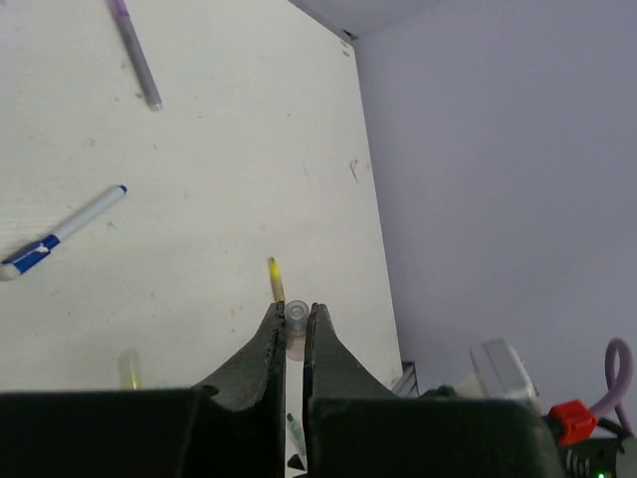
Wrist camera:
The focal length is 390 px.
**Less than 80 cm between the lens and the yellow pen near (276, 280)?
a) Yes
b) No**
a

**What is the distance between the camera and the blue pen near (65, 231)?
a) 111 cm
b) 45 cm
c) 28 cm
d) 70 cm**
c

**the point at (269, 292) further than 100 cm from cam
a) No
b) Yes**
a

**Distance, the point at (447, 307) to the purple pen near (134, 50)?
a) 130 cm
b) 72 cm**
b

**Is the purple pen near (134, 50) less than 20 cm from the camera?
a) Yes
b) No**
b

